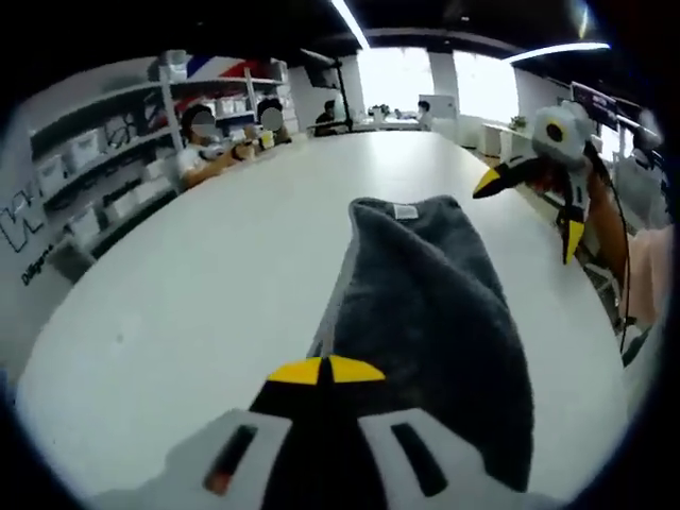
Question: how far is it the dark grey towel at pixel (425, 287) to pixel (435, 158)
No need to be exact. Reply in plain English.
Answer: ~0.58 m

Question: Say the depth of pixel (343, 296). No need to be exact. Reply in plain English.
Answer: 0.19 m, roughly.

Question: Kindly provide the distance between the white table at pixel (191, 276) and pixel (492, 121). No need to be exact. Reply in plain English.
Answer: roughly 6.28 m

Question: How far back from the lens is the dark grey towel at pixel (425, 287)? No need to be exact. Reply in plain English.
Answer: 0.18 m, roughly.

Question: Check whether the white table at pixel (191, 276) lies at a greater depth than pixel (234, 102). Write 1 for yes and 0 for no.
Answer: 0

